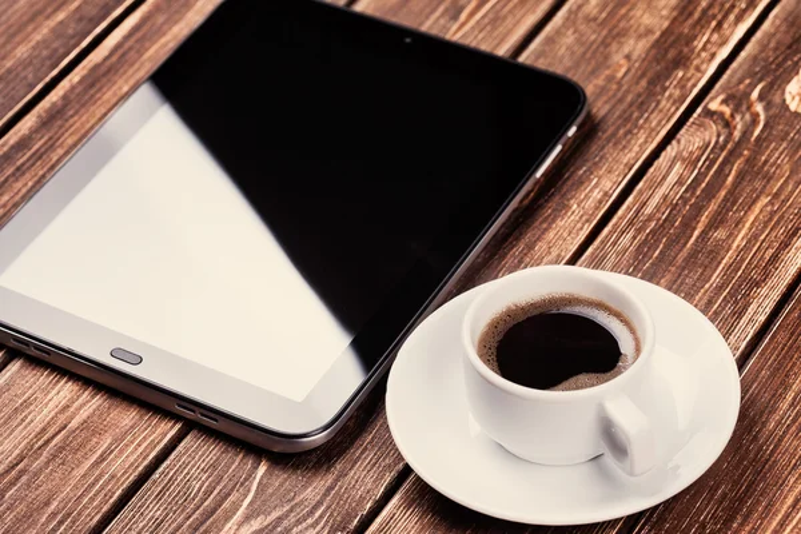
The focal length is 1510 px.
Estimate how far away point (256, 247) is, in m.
0.664
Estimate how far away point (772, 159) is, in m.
0.687
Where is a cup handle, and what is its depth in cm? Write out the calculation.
Pixel: (628, 435)
Endpoints: (613, 397), (641, 474)
Size in the image = sqrt((641 - 613)^2 + (474 - 397)^2) = 82 px
Real size ≈ 3.0 cm
Distance from the camera = focal length * real size / size in the image = 1510 * 3.0 / 82 = 55.2 cm
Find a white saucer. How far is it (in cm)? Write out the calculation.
Pixel: (580, 485)
Endpoints: (393, 437), (737, 407)
Size in the image = sqrt((737 - 393)^2 + (437 - 407)^2) = 345 px
Real size ≈ 13.4 cm
Distance from the camera = focal length * real size / size in the image = 1510 * 13.4 / 345 = 58.6 cm
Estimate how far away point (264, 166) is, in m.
0.695
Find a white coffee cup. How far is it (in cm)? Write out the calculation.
Pixel: (564, 410)
Endpoints: (494, 285), (628, 474)
Size in the image = sqrt((628 - 494)^2 + (474 - 285)^2) = 232 px
Real size ≈ 8.6 cm
Distance from the camera = focal length * real size / size in the image = 1510 * 8.6 / 232 = 56.0 cm
